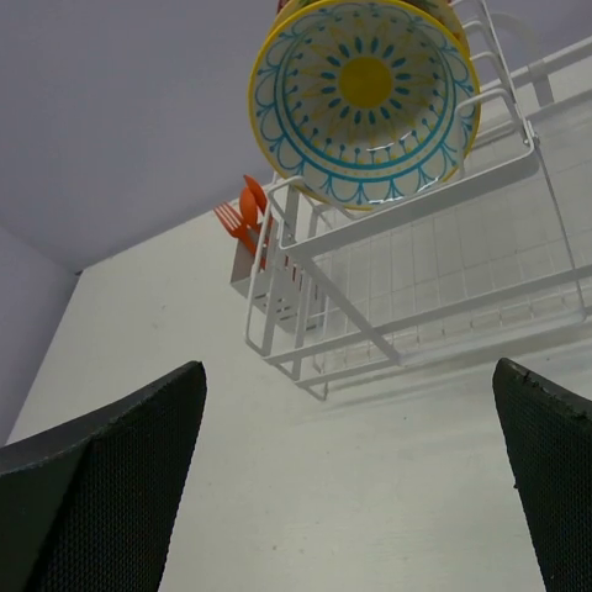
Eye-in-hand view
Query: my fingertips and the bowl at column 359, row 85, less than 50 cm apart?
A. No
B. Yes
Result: B.
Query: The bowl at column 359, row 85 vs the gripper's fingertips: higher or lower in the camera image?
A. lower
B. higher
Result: B.
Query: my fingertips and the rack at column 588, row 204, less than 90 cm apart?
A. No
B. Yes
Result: B.
